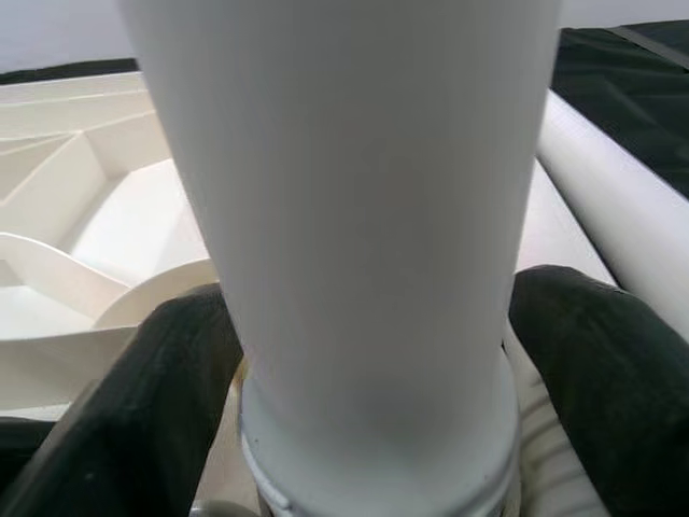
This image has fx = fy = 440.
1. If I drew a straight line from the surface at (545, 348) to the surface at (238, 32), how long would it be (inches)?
approx 3 inches
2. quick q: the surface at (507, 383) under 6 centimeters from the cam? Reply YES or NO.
NO.
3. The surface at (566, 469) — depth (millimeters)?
Around 73 millimeters.
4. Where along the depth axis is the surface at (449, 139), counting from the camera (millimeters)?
About 49 millimeters from the camera.
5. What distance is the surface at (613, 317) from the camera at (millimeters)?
Roughly 67 millimeters.
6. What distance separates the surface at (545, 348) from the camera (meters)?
About 0.07 meters.
